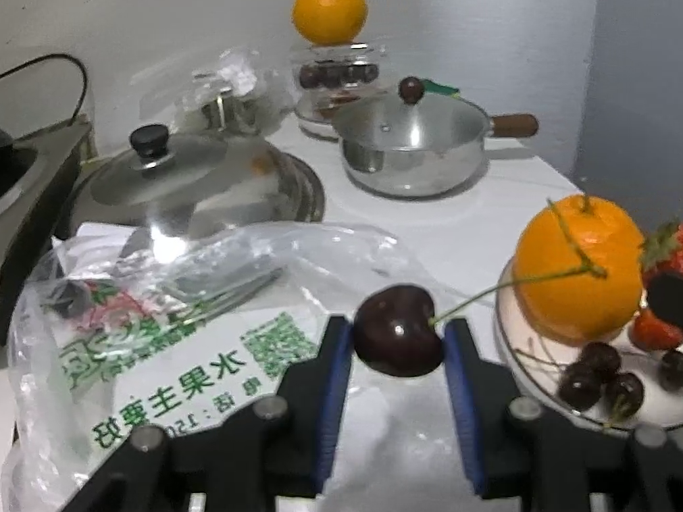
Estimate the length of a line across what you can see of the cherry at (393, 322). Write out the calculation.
Actual span ≈ 2.8 cm
Endpoints: (386, 287), (404, 377)
Span in the image = √((404 - 386)² + (377 - 287)²) = 92 px
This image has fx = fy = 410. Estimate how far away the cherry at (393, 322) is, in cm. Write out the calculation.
Depth = focal length × actual span / span in the image = 410 × 2.8 / 92 = 12.5 cm
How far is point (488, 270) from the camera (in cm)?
33.1
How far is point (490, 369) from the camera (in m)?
0.092
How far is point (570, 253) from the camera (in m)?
0.219
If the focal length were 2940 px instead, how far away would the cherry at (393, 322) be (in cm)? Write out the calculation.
Depth = focal length × actual span / span in the image = 2940 × 2.8 / 92 = 89.5 cm
